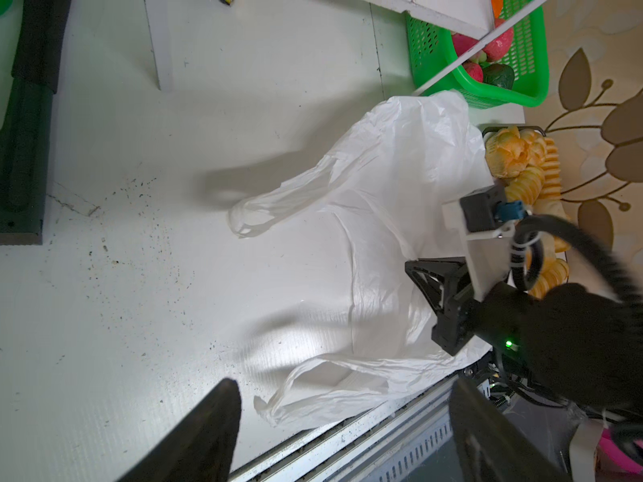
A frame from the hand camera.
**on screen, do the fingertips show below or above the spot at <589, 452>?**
above

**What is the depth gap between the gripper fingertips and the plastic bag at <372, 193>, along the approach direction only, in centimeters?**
29 cm

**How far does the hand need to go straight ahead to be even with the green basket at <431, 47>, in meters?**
0.39 m

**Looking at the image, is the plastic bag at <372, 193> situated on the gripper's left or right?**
right

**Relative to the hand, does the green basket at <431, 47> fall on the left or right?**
right

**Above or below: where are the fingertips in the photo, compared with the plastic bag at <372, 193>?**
below

